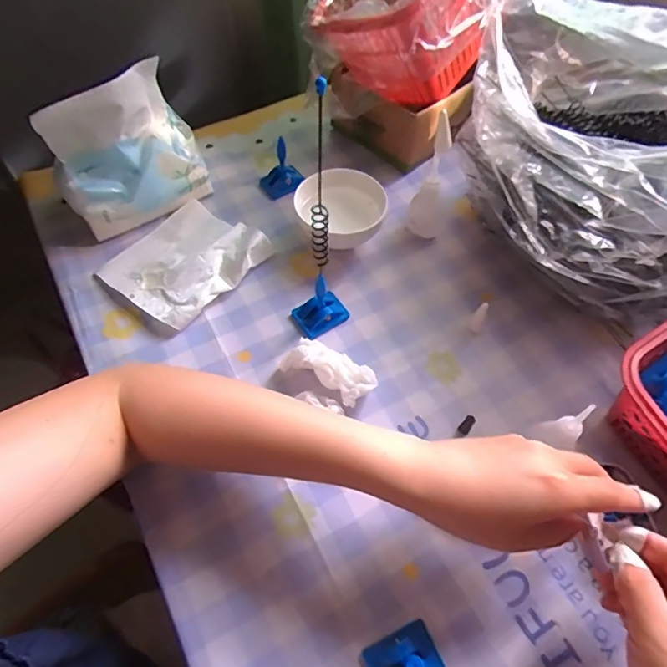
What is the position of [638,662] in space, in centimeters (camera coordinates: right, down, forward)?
(15.1, 16.2, 23.6)

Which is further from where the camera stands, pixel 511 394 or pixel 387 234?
pixel 387 234

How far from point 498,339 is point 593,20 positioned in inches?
10.09

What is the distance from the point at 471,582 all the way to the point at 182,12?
2.351 ft

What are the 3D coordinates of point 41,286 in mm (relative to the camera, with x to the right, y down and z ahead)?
(-547, -88, 894)

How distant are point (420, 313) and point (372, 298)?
0.047 meters

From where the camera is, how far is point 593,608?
0.325 meters

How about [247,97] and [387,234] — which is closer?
[387,234]

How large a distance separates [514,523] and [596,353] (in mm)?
223

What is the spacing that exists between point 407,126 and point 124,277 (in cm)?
32.8

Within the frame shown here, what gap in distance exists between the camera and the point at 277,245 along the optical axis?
491 millimetres

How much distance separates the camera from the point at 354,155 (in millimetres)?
577

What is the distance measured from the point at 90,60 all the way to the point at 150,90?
0.110 m

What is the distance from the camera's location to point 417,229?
48.8cm

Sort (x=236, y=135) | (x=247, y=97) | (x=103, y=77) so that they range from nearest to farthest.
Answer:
1. (x=103, y=77)
2. (x=236, y=135)
3. (x=247, y=97)

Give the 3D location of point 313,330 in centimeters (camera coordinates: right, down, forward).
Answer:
(-1.8, -0.3, 43.1)

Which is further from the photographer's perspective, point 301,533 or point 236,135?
point 236,135

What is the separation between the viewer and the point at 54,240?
0.480 m

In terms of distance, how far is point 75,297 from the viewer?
0.451 m

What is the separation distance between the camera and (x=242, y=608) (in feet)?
1.053

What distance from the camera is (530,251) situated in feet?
1.240

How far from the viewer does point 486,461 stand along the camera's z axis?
278 mm

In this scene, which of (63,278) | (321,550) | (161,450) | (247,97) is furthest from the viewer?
(247,97)
